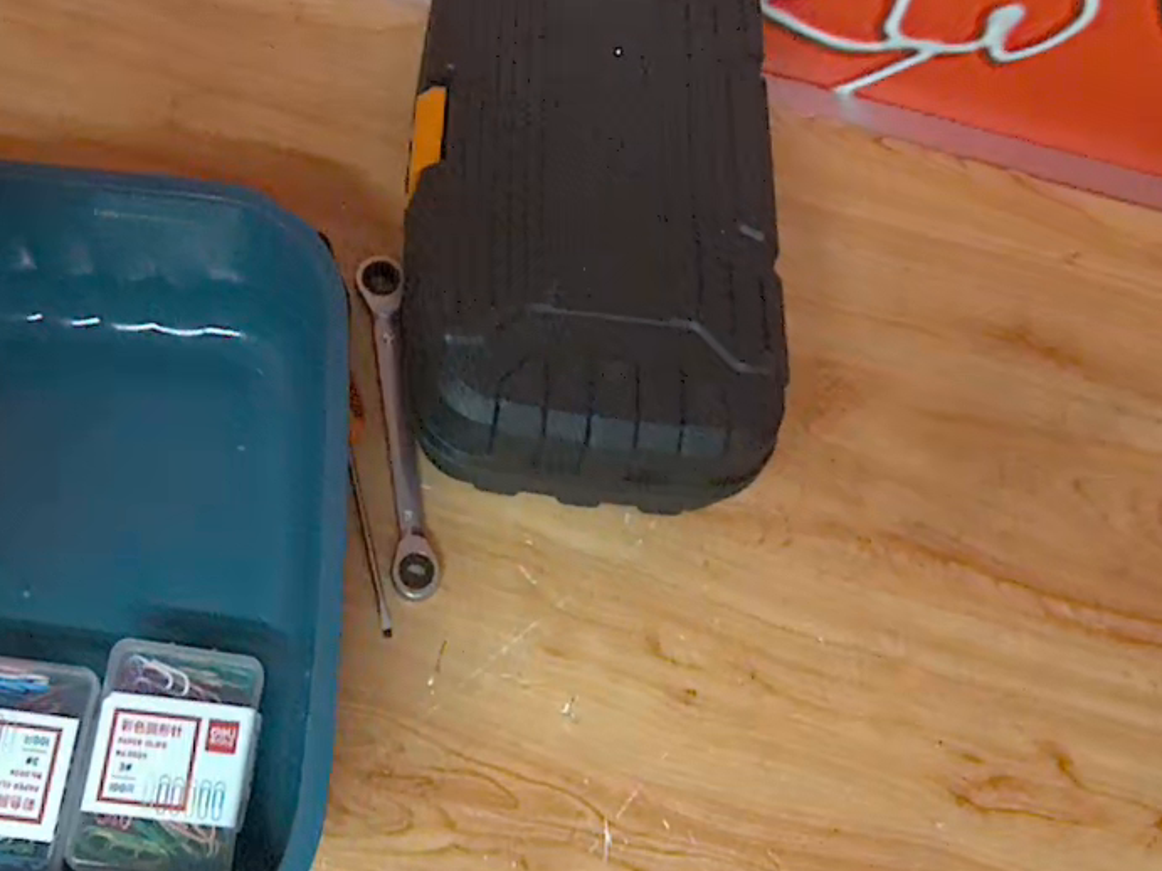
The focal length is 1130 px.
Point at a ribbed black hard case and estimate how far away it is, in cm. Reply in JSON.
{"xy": [597, 370], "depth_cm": 40.0}
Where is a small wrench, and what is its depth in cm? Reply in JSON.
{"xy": [417, 567], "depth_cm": 43.3}
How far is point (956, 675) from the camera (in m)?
0.44
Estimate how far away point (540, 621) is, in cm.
43.1
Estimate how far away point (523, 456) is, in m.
0.41
